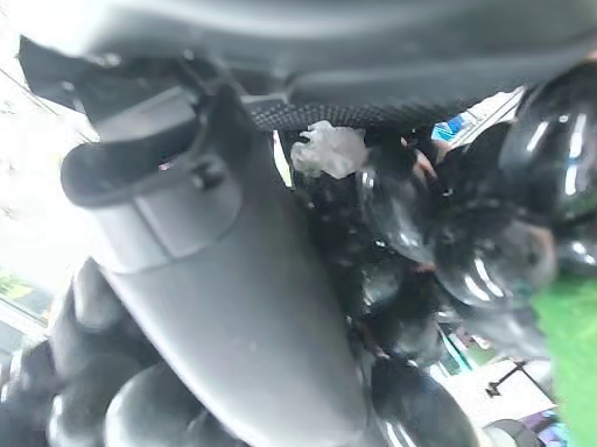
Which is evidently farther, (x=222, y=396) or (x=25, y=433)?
(x=25, y=433)

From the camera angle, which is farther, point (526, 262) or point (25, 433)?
point (25, 433)

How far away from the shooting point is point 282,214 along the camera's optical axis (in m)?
0.072

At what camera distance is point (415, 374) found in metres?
0.098

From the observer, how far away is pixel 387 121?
89mm

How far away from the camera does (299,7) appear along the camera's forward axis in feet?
0.155

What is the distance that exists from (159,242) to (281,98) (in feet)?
0.113

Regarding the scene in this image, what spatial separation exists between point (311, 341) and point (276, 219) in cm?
2.8

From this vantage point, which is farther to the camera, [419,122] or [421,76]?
[419,122]

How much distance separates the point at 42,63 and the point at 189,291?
4.2 cm

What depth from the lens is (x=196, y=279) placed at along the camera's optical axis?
0.200 ft

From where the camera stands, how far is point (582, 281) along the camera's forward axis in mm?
67

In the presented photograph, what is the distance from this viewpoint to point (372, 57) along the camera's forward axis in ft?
0.181

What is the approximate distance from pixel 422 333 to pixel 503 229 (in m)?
0.043

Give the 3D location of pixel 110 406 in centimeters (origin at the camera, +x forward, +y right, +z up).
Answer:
(9.0, -4.8, -4.7)

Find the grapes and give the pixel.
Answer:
(483,249)

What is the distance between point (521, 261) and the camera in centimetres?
6.5

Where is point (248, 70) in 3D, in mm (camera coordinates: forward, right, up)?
(59, -8, 25)
